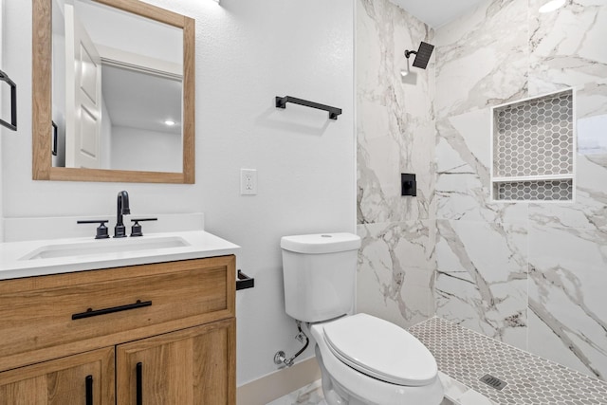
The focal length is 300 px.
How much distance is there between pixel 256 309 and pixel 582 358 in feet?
5.66

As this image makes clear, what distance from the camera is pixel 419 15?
2105mm

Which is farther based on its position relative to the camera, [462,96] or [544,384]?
[462,96]

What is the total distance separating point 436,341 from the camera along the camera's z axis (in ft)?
6.33

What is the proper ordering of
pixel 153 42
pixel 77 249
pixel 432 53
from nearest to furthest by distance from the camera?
pixel 77 249, pixel 153 42, pixel 432 53

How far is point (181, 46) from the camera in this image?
125cm

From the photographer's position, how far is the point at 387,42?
1.96 metres

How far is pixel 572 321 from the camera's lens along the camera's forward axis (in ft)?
5.22

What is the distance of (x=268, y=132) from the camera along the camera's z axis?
148 cm

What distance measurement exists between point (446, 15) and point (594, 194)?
149 centimetres

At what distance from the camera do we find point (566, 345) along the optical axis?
161 cm

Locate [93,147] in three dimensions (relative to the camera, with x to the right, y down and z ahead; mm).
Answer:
(-805, -211, 1136)

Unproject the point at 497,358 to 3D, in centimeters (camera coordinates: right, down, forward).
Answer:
(114, 92, 174)

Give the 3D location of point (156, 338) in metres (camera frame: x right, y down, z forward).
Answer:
(-0.38, 0.35, 0.77)

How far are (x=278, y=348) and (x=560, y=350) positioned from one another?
1555 millimetres

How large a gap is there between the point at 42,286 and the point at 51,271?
0.12 feet

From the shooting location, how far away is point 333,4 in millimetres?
1696

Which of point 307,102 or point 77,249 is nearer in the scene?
point 77,249

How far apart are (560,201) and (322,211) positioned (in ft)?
4.29

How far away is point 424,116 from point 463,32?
0.61 meters

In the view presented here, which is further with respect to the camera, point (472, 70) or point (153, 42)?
point (472, 70)

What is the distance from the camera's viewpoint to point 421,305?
7.09ft

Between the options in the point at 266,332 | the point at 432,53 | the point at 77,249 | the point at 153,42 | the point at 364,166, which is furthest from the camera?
the point at 432,53
